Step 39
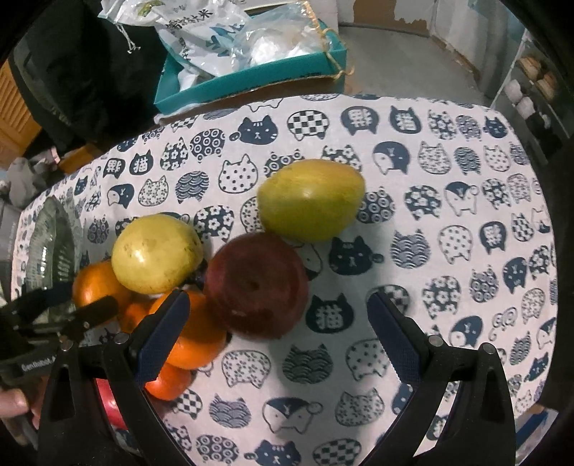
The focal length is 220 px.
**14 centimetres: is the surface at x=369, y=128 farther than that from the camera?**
yes

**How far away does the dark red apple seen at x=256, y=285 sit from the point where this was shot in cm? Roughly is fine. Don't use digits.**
thirteen centimetres

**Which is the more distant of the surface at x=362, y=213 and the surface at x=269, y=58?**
the surface at x=269, y=58

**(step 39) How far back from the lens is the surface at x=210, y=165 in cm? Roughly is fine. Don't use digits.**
twenty-one centimetres

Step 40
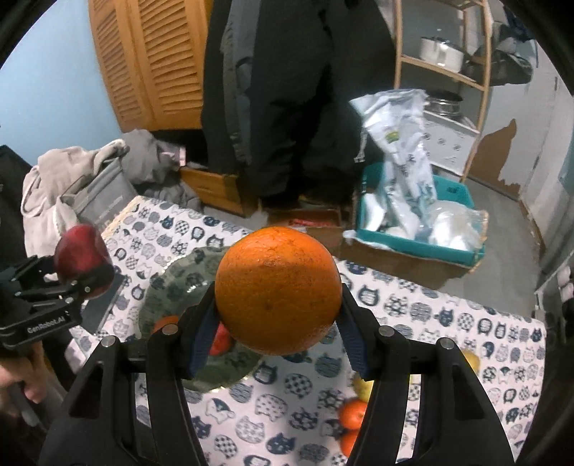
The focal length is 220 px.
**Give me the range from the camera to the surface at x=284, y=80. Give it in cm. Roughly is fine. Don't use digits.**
thirty-nine centimetres

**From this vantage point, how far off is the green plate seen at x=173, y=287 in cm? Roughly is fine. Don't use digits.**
thirty-nine centimetres

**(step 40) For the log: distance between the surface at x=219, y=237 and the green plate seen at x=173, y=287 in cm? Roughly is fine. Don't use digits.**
fourteen centimetres

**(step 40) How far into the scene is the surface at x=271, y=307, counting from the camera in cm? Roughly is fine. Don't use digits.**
nine centimetres

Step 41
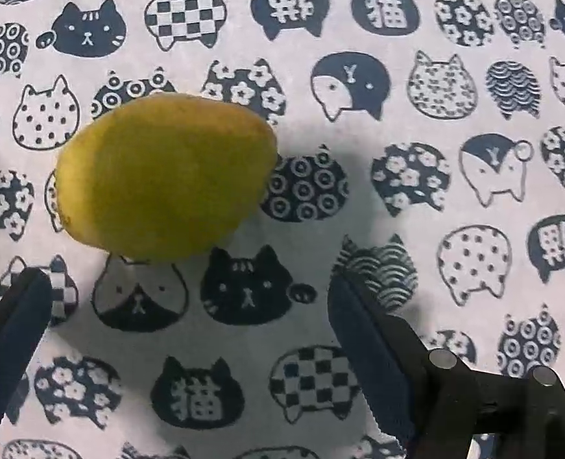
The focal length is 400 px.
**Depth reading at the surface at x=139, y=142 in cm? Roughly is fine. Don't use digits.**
twelve centimetres

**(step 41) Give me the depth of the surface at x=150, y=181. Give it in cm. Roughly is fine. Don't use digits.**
twelve centimetres

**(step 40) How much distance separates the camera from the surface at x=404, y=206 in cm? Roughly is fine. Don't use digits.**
forty-seven centimetres

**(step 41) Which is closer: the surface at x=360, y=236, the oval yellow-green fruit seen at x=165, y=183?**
the oval yellow-green fruit seen at x=165, y=183

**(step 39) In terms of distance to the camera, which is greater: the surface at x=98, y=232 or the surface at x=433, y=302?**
the surface at x=98, y=232

